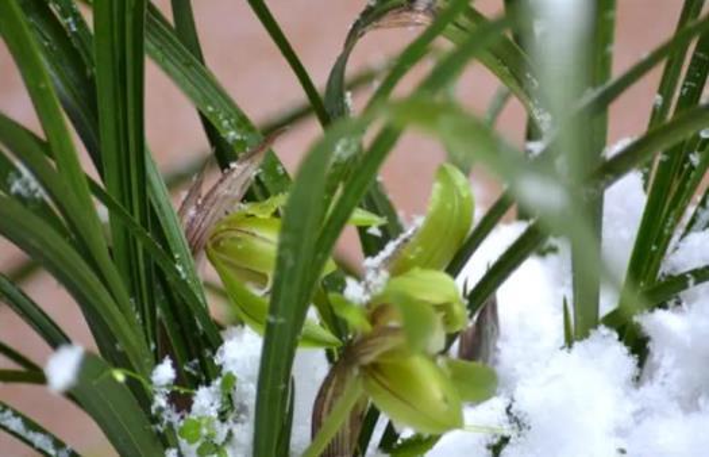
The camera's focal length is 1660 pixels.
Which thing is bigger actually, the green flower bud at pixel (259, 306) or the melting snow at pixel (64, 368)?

the green flower bud

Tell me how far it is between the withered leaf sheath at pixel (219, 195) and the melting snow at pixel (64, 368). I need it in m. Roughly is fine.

approximately 0.11 m

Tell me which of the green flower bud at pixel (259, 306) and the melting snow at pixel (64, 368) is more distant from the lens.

the green flower bud

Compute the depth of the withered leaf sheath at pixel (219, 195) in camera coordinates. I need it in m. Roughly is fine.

approximately 0.45 m

